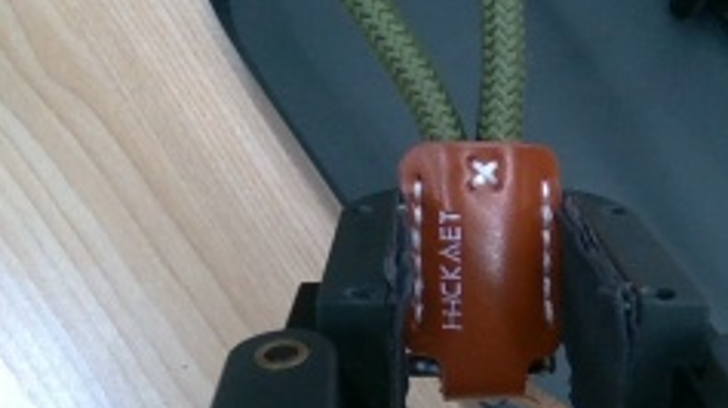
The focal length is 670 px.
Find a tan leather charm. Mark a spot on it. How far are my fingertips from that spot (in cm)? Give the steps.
Where the fingertips would meet: pixel (478, 246), depth ≈ 11.2 cm
Tan leather charm: pixel (477, 185), depth ≈ 9.7 cm
Forward = object depth - fingertip depth = 9.7 - 11.2 = -1.5 cm
Right of the fingertips ≈ -0.1 cm
Down from the fingertips ≈ -1.0 cm
Distance = √(forward² + right² + down²) = √((-1.5)² + (-0.1)² + (-1.0)²) = 1.8 cm
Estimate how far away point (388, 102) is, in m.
0.239
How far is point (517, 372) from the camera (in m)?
0.097
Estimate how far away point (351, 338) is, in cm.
7.6
